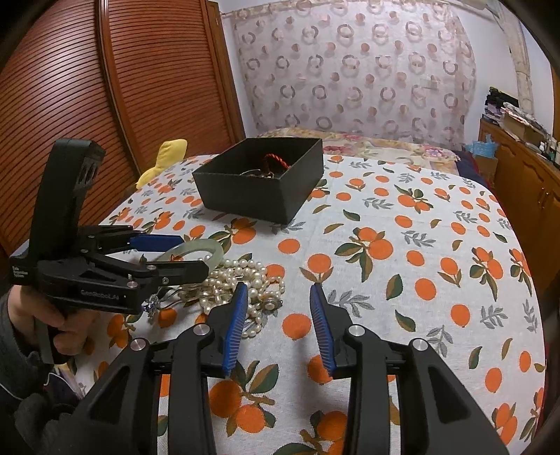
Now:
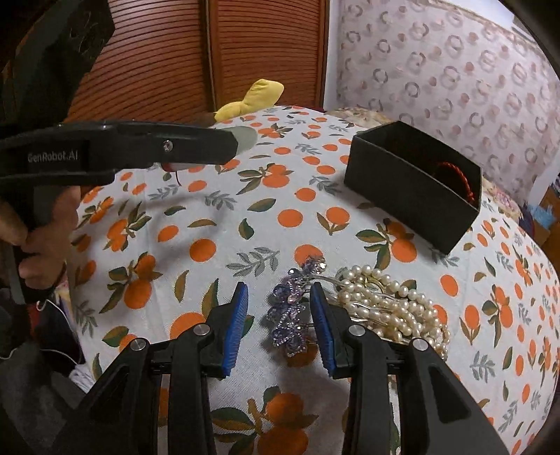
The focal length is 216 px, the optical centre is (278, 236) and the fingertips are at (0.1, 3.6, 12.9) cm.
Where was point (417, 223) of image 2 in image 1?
[255, 212]
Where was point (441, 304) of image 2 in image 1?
[278, 262]
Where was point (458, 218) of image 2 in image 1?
[271, 193]
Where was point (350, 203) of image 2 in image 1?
[208, 219]
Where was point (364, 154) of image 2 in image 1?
[201, 182]
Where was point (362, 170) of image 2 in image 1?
[207, 194]
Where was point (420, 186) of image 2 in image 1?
[243, 183]
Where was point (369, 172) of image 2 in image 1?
[211, 192]
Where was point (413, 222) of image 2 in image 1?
[252, 212]
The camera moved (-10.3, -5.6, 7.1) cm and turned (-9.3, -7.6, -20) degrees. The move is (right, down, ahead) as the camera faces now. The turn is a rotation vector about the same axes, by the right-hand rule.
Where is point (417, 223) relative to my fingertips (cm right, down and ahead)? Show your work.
Match in image 1: (255, 212)
Lens distortion: too large to triangulate
Estimated depth ≈ 16.4 cm
Right of the camera ≈ 12.4 cm
Down from the camera ≈ -1.1 cm
From the fingertips = (right, down, depth) - fingertips = (12.4, -1.1, 16.4) - (0.1, 3.6, 12.9) = (12.3, -4.7, 3.5) cm
Would the fingertips close on that exact spot? no
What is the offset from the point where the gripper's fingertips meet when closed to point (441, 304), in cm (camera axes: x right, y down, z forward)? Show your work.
Match in image 1: (278, 262)
Lens distortion: too large to triangulate
Estimated depth ≈ 12.5 cm
Right of the camera ≈ 12.6 cm
Down from the camera ≈ 5.3 cm
From the fingertips = (right, down, depth) - fingertips = (12.6, 5.3, 12.5) - (0.1, 3.6, 12.9) = (12.5, 1.7, -0.4) cm
Would the fingertips close on that exact spot? no
